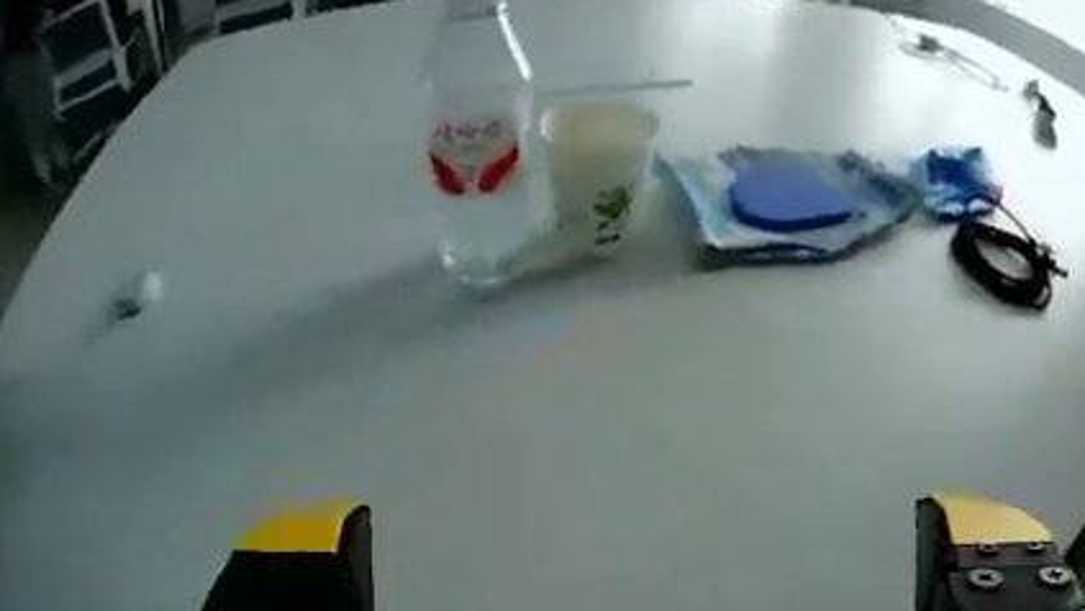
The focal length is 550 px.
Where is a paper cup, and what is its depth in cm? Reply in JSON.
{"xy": [588, 178], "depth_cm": 29.1}
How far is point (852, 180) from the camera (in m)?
0.437
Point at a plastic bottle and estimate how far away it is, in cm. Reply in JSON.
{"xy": [480, 88], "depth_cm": 23.5}
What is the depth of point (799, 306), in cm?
32.3
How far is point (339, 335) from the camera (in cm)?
26.9
